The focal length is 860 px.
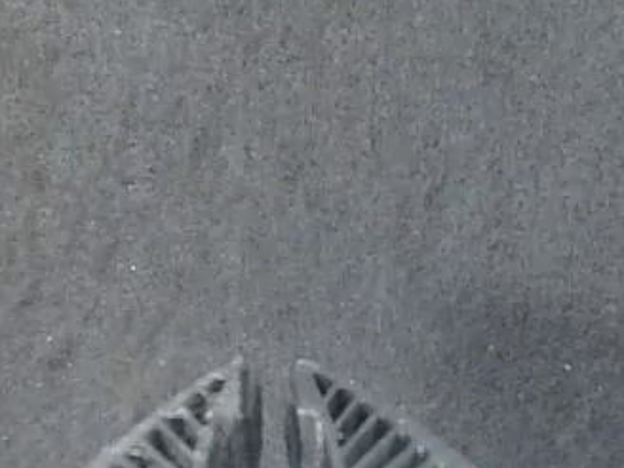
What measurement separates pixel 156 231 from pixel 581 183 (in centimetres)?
9.1

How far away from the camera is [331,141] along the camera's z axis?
18.8cm

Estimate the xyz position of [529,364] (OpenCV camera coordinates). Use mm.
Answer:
(44, 26, 172)

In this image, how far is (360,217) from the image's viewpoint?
0.183m

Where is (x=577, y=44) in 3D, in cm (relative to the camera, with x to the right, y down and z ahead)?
(5.7, -4.1, 18.7)

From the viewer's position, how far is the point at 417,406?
0.172 meters

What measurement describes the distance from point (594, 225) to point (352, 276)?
51 millimetres

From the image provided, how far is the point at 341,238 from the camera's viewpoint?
182 mm

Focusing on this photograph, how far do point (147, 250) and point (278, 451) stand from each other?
52 mm

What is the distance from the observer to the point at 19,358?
0.184 metres

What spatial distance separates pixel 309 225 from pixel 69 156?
0.056 meters

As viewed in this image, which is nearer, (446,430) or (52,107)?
(446,430)

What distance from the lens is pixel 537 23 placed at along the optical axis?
7.44 inches

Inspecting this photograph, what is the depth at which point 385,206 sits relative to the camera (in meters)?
0.183

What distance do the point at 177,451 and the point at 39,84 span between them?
0.377ft

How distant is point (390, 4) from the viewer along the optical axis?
0.635 feet

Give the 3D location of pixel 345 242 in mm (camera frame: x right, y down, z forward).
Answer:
(7, 2, 182)

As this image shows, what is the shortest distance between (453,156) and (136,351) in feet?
0.259

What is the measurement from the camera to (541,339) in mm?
173
